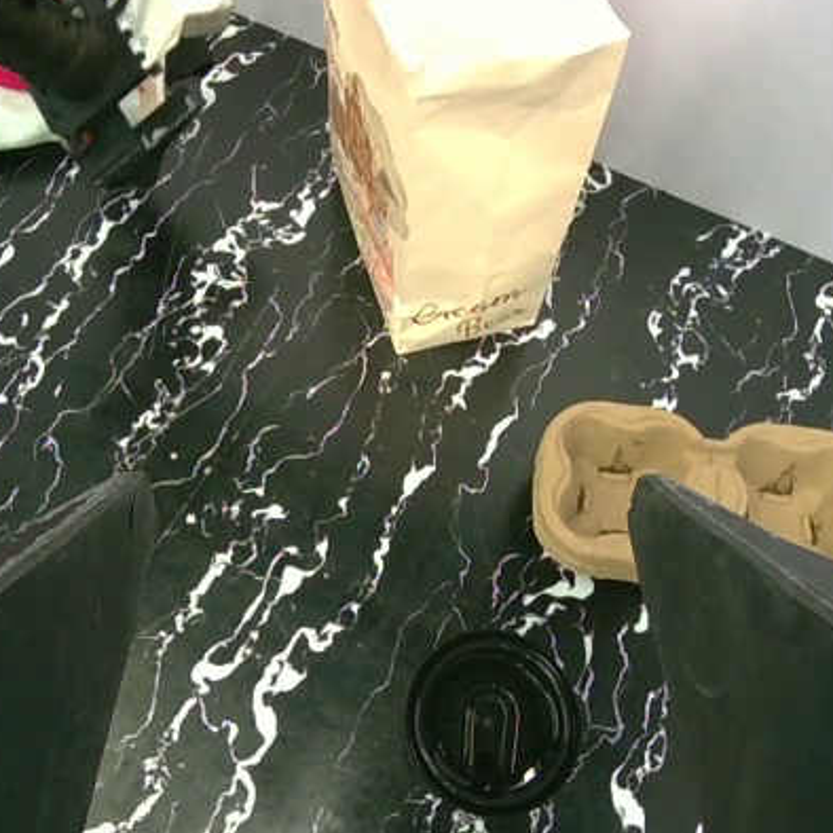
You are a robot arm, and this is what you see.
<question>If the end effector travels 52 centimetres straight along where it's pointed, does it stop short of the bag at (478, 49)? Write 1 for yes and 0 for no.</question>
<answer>0</answer>
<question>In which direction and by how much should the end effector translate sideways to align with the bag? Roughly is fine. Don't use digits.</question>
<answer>Right four centimetres</answer>
